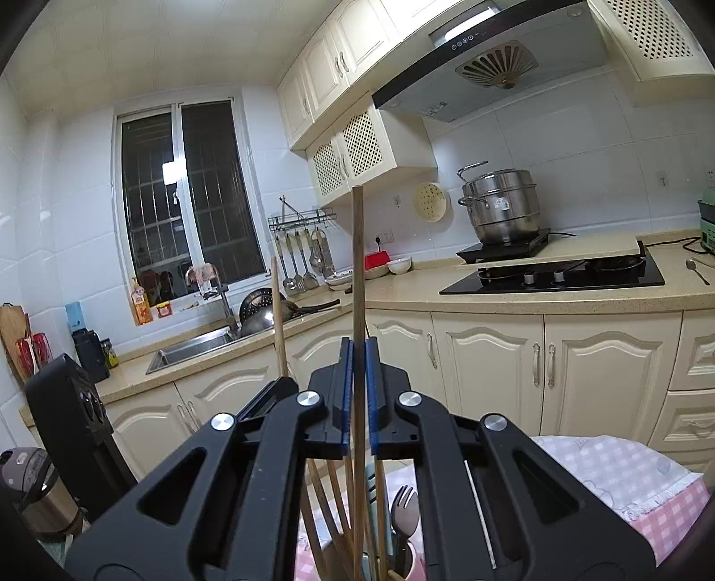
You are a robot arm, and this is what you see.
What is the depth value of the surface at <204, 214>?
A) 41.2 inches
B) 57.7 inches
B) 57.7 inches
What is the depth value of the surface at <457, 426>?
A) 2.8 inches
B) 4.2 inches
A) 2.8 inches
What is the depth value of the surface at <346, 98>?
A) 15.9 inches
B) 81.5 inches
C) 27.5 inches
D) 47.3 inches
D) 47.3 inches
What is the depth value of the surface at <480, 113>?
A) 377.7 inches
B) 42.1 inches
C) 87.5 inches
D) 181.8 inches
B) 42.1 inches
